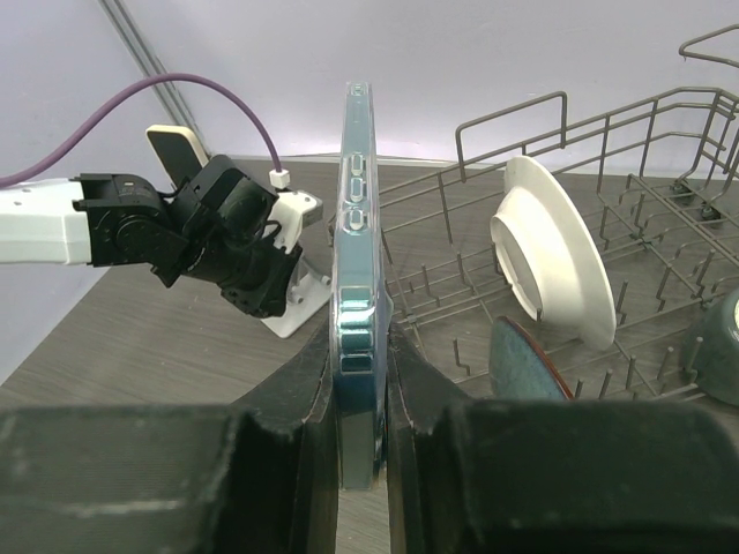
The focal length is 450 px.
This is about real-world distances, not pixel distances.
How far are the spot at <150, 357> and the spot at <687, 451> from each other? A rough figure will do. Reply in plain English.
~0.74 m
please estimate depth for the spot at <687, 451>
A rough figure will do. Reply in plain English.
Its depth is about 0.03 m.
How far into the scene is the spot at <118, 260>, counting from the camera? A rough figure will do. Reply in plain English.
Approximately 0.38 m.
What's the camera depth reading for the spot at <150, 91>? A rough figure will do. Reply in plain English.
Maybe 0.95 m.
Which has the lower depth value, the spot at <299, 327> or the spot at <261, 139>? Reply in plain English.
Pretty sure it's the spot at <299, 327>.
